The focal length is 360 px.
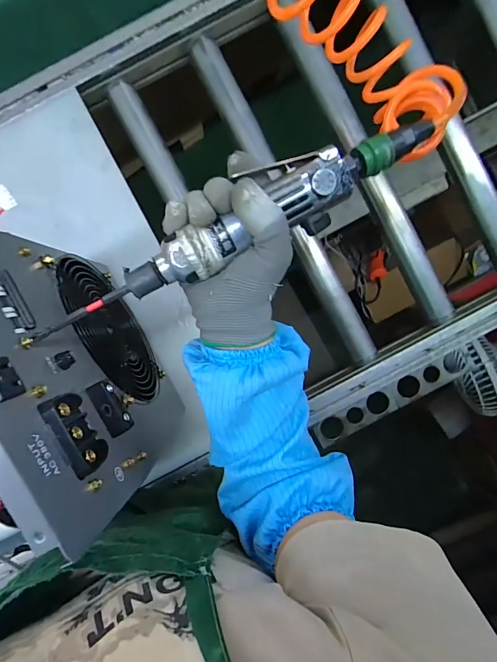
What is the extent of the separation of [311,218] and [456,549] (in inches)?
53.59

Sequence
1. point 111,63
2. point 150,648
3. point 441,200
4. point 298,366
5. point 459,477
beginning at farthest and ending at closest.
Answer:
point 459,477 → point 441,200 → point 111,63 → point 298,366 → point 150,648

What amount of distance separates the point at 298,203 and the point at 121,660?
0.291 metres

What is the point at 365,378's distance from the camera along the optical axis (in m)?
0.607

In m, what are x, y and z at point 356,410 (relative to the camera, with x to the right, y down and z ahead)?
(0.185, 0.137, 0.628)

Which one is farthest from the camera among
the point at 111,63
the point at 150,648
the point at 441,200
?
the point at 441,200

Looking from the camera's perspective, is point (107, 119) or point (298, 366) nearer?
point (298, 366)

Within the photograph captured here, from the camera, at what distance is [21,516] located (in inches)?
8.13

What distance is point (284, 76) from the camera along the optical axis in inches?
46.88

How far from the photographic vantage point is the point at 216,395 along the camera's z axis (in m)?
0.275

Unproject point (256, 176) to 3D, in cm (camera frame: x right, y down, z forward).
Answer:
(0.6, -11.6, 27.5)

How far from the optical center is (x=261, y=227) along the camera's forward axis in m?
0.241

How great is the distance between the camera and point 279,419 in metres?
0.298

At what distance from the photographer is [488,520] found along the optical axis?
111.3 cm

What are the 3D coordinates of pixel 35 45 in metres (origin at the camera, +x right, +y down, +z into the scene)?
(-0.326, -0.437, 0.559)

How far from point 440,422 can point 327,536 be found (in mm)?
1093

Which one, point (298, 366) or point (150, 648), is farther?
point (298, 366)

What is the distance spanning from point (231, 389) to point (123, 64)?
57.6cm

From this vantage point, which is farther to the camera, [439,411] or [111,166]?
[439,411]

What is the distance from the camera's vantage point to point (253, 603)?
205mm

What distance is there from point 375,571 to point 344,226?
0.711 meters

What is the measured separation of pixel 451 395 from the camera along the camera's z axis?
1.104 m

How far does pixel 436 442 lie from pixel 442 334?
0.771 metres
